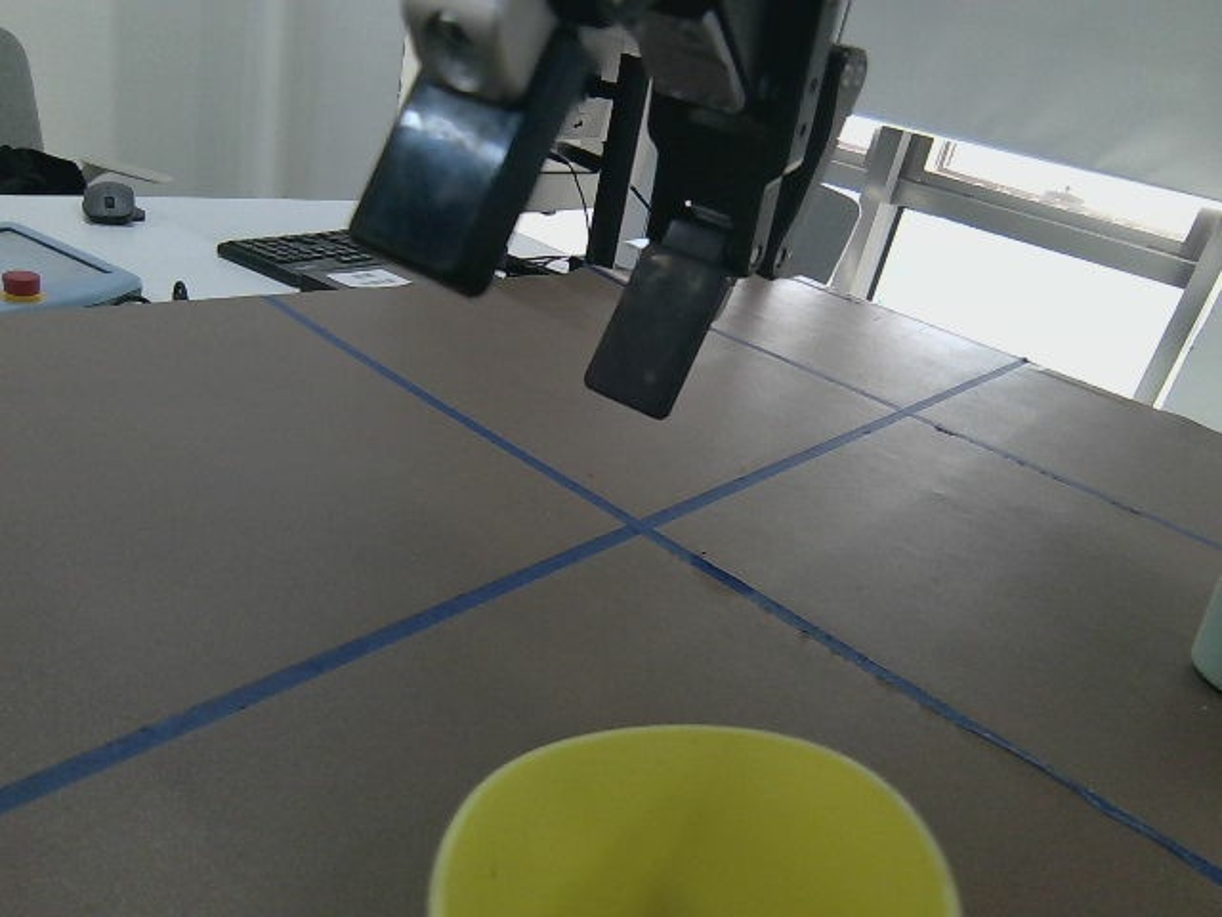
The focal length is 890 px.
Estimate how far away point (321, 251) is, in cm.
115.4
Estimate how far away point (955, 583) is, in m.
0.538
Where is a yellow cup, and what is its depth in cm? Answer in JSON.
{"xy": [655, 820], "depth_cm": 18.5}
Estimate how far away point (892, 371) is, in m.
0.923
